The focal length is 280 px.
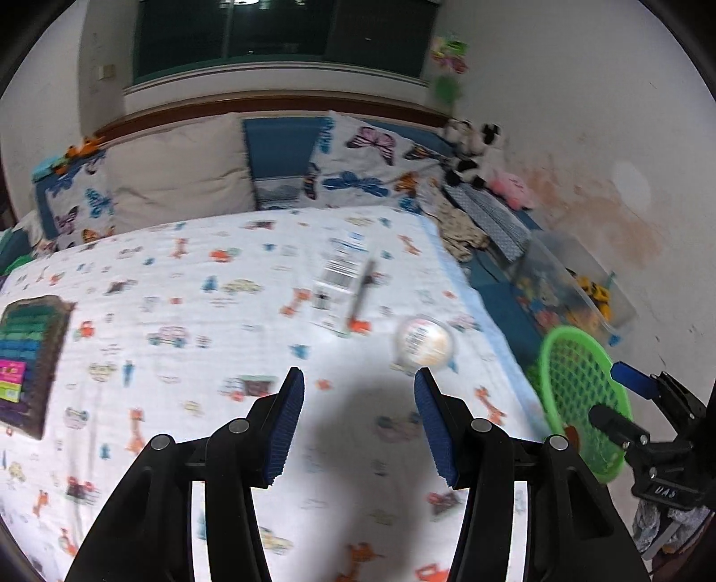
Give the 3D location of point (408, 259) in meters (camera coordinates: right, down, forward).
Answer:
(0.080, -0.070, 0.421)

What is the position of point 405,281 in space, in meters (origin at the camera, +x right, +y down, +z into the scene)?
(0.068, -0.032, 0.384)

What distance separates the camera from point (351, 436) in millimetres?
231

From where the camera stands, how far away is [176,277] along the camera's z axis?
321mm

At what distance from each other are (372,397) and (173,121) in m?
1.477

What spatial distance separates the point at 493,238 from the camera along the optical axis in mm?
972

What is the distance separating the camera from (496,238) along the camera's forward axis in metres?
0.958

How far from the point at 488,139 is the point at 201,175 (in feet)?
3.904

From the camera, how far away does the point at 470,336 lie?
0.333 m

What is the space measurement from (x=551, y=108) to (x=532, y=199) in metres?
0.449

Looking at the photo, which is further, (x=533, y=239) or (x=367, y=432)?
(x=533, y=239)

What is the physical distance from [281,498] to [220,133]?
1.075 metres

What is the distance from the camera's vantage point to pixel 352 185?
1.007 meters

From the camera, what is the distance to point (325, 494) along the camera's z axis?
0.625 ft

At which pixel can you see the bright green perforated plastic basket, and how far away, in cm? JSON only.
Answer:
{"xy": [581, 404], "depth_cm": 38.2}

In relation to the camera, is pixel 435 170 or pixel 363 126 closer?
pixel 363 126

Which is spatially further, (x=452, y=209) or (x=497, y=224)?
(x=452, y=209)

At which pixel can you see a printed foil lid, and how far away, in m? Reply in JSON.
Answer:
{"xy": [424, 343], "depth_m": 0.285}

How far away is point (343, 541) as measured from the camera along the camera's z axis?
6.42 inches
